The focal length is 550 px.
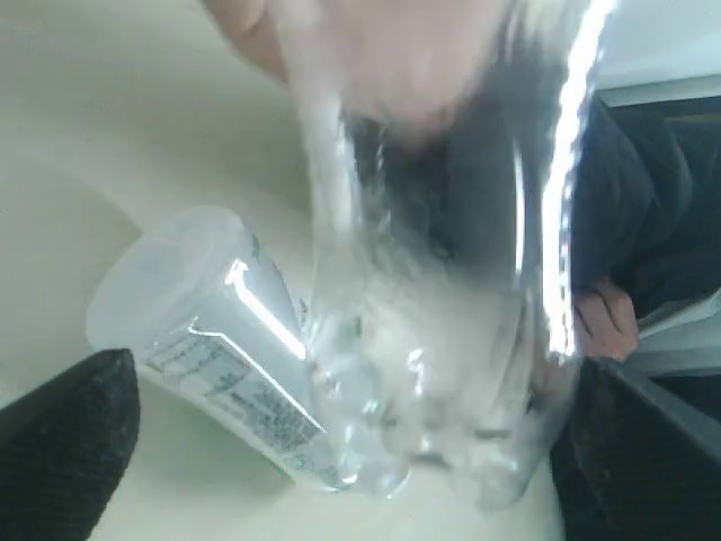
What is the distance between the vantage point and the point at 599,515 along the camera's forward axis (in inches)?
22.77

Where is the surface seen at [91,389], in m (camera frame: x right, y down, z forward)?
(-0.048, 0.026, 0.100)

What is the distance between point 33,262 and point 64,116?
0.174 feet

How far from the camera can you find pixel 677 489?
0.087 m

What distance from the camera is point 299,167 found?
0.303 meters

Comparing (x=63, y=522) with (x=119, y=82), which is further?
(x=119, y=82)

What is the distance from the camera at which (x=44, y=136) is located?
0.197 m

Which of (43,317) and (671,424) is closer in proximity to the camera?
(671,424)

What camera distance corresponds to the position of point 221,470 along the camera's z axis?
0.869ft

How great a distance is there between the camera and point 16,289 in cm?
19.1

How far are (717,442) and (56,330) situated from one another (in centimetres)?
20.1

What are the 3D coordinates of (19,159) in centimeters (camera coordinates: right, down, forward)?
(-11.5, -2.9, 19.0)

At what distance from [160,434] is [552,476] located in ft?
1.611

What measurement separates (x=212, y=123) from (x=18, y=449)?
19.5 cm

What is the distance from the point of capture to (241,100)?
269 millimetres

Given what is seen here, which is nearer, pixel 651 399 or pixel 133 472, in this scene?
pixel 651 399

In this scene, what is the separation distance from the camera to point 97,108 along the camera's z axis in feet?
0.693
